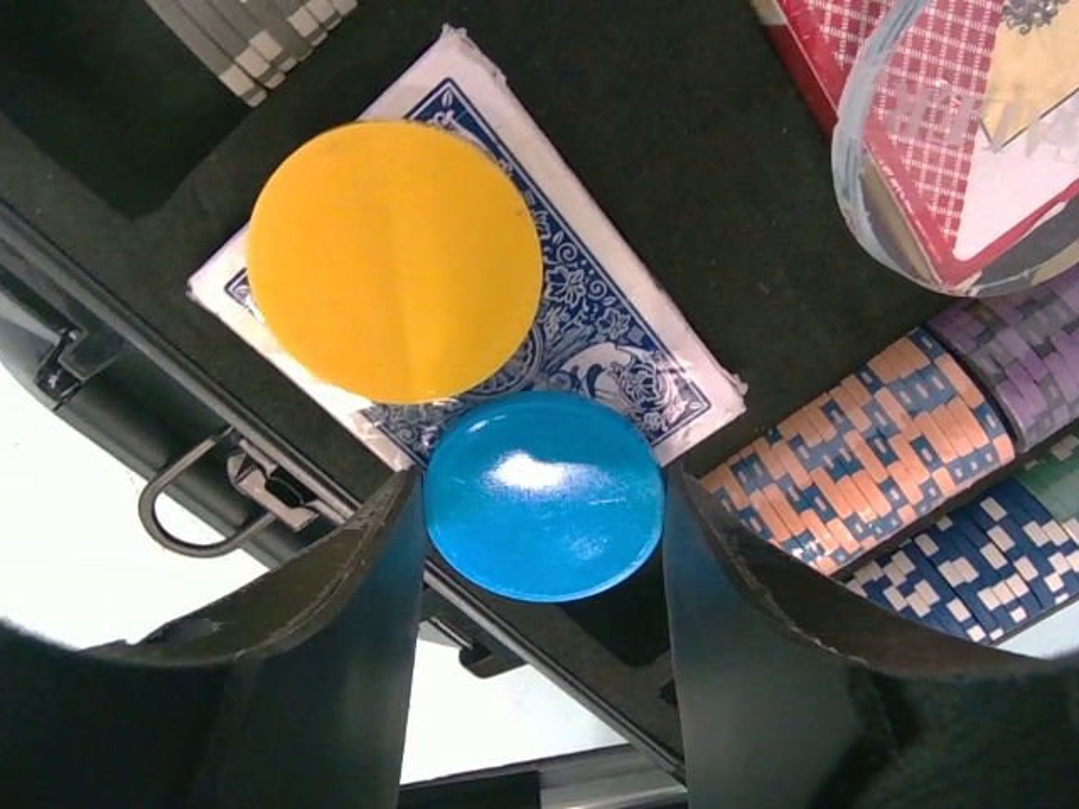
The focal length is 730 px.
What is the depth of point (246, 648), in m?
0.065
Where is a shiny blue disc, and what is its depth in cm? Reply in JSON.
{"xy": [545, 492], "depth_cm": 14.1}
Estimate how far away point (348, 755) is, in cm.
8.0
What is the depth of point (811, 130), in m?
0.132
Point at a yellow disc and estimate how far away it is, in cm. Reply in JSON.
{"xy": [391, 251], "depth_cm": 12.1}
